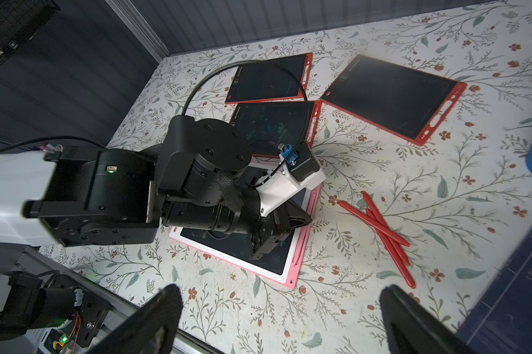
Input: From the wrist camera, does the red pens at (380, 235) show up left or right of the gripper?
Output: Right.
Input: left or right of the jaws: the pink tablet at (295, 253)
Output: Right.
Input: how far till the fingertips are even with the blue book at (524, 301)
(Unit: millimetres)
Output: Approx. 85 mm.
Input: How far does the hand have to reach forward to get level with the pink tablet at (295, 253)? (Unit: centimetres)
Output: Approx. 18.4 cm.
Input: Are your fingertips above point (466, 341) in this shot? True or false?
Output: True.
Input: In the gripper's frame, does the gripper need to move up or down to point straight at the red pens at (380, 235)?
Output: Down.
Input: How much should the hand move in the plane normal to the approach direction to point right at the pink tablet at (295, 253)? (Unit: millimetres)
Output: Right: 15 mm, then down: 158 mm.
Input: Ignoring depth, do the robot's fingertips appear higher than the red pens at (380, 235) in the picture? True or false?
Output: False.
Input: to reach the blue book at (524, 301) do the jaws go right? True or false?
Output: True.
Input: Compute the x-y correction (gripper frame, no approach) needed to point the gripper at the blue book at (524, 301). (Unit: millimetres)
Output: Right: 261 mm, then down: 124 mm.
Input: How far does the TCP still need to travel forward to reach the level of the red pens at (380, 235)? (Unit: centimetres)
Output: Approx. 17.4 cm.
